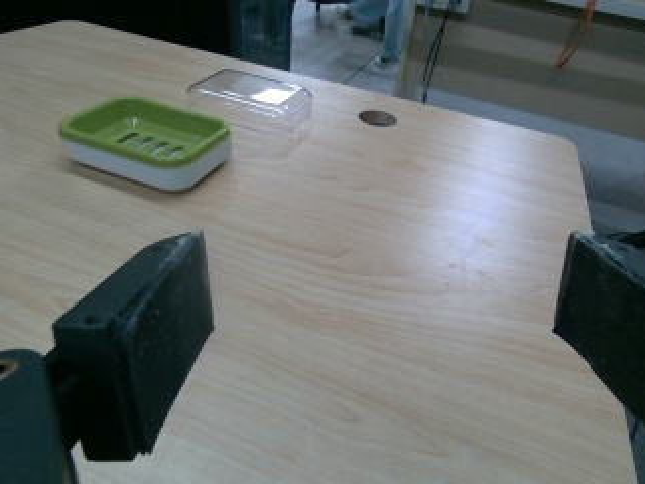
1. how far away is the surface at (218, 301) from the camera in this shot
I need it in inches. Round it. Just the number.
12
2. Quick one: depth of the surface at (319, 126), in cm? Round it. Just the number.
52
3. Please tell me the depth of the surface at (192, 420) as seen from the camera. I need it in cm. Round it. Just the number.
23
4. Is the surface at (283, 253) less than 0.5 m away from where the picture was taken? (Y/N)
Y
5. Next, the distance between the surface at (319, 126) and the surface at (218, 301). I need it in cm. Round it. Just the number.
29
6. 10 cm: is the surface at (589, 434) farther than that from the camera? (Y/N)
Y
